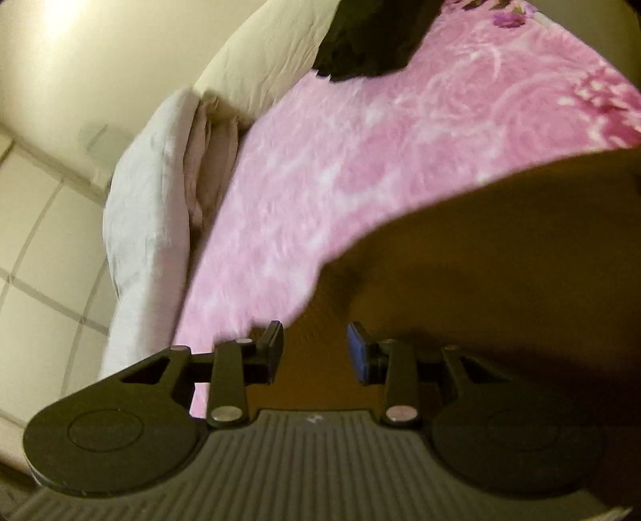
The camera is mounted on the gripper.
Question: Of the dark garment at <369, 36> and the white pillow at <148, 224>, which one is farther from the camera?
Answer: The white pillow

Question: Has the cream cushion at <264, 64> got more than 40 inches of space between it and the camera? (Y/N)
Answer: N

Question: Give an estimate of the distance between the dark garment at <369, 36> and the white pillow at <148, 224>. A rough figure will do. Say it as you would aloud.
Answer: Twenty-four inches

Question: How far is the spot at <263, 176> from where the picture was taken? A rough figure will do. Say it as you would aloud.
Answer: Twenty-three inches

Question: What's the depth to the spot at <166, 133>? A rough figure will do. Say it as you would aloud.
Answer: Twenty-seven inches

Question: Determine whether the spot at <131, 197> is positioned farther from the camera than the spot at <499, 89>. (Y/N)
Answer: Y

